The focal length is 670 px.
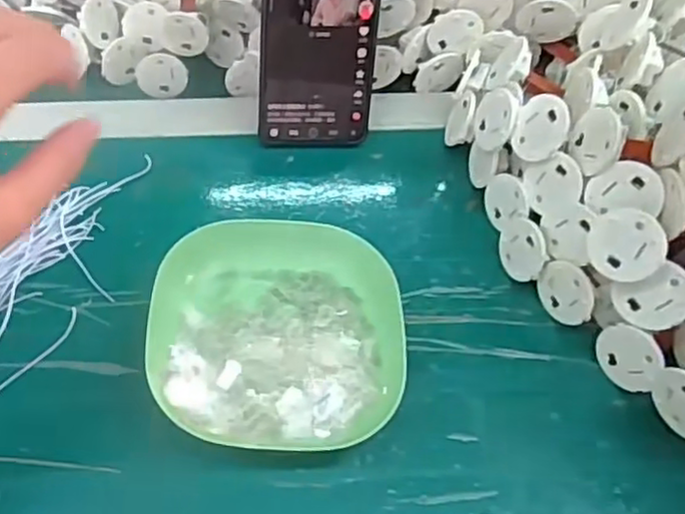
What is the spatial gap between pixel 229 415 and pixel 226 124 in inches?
8.87

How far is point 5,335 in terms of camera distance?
1.227 feet

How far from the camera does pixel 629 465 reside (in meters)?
0.404

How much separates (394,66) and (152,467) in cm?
33.4

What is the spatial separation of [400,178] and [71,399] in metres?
0.265

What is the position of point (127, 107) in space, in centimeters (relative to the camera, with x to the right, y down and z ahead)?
(-16.7, -11.6, 50.6)

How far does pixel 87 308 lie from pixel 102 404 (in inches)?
2.44

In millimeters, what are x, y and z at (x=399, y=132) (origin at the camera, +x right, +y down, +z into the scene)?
(38, -90, 508)

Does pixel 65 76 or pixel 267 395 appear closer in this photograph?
pixel 65 76

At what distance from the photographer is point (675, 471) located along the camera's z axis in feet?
1.329

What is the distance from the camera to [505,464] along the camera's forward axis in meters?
0.390

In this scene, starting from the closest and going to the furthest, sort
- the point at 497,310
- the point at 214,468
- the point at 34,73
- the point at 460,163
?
the point at 34,73 < the point at 214,468 < the point at 497,310 < the point at 460,163

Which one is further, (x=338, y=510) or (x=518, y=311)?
(x=518, y=311)

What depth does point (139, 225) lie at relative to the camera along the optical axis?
1.421 ft

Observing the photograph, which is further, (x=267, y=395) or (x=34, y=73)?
(x=267, y=395)

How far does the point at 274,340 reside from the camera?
395 millimetres

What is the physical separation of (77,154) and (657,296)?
314mm

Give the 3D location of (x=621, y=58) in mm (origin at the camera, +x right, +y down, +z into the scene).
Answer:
(177, -128, 483)

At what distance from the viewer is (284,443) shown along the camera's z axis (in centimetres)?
36.5

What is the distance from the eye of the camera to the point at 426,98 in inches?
21.28

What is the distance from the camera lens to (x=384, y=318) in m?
0.407

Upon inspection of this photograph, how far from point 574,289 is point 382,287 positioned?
0.113m

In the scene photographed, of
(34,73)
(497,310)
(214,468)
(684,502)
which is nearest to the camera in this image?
(34,73)
